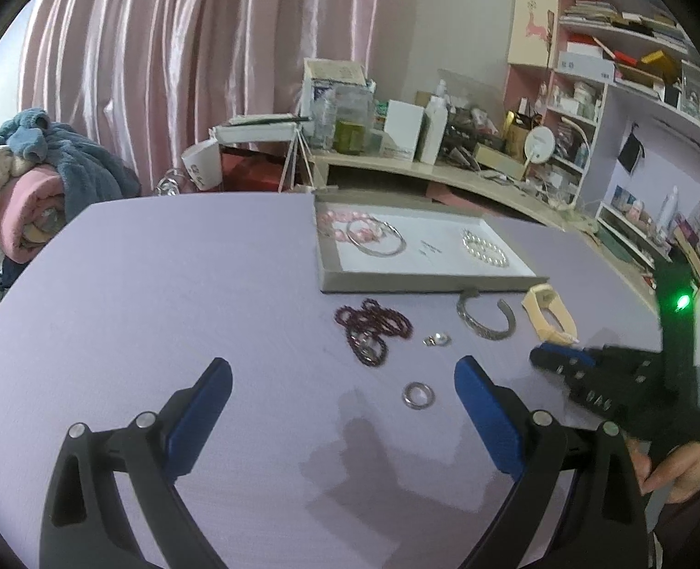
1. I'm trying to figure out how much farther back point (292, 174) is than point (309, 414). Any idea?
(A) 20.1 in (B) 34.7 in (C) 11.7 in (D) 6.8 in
A
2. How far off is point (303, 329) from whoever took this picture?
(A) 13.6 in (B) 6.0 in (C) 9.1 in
C
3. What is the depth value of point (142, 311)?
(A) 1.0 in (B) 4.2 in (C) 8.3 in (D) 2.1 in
C
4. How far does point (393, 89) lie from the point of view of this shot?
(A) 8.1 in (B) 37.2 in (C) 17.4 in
B
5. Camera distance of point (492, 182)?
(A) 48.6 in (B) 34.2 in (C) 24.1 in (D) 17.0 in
B
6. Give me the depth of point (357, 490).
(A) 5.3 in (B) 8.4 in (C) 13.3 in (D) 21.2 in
A
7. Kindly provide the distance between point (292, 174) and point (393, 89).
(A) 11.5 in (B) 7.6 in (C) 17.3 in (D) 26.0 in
D
